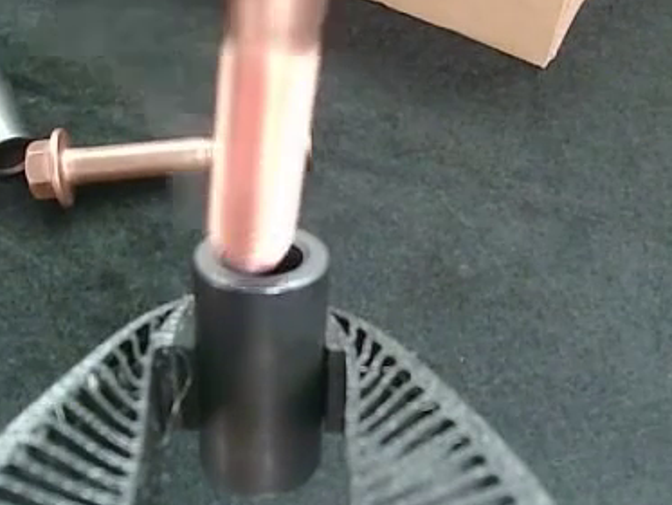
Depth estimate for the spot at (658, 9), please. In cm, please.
24.0 centimeters.

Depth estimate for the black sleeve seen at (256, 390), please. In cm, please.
11.8 centimeters.

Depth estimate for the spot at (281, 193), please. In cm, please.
10.4 centimeters.

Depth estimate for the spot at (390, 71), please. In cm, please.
23.5 centimeters.

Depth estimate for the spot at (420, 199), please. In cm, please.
21.8 centimeters.

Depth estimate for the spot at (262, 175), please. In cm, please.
10.3 centimeters.

